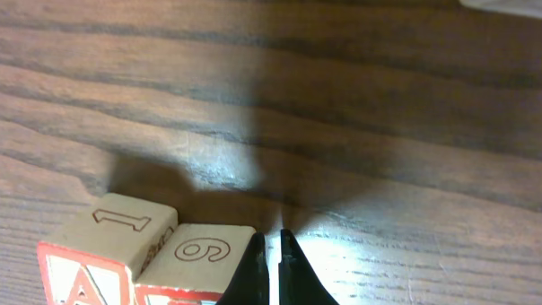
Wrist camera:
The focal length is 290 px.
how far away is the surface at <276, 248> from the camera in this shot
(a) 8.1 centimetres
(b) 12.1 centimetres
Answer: a
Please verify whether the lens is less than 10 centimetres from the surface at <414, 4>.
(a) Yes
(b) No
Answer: a
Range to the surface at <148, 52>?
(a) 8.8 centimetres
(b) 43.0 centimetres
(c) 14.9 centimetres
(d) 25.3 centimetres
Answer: a
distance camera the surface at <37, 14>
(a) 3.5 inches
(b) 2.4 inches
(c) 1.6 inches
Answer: a
